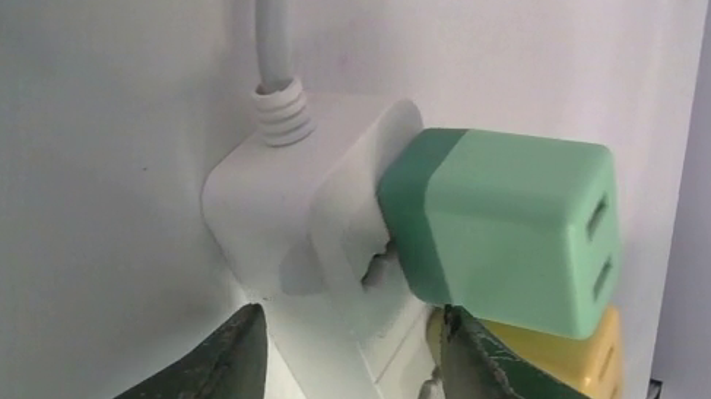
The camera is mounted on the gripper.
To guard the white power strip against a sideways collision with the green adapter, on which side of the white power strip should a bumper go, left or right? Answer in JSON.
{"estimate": "right"}
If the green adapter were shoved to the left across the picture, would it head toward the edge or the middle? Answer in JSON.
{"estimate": "the middle"}
